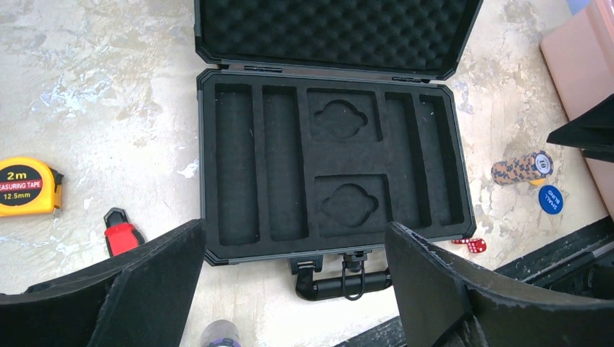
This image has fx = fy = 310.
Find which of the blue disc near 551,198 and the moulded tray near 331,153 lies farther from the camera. My answer is the blue disc.
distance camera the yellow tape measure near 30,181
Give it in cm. It's roughly 29.9 cm from the lens.
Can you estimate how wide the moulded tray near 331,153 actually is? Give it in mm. Just about 200 mm.
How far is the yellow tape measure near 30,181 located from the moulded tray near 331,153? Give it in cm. Looks like 30.2 cm.
